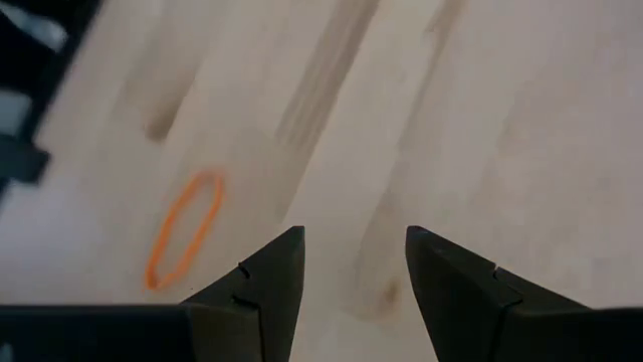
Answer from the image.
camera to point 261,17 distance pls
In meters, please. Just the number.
0.216
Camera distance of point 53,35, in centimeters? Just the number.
24.2
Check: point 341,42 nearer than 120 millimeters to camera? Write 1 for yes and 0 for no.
0
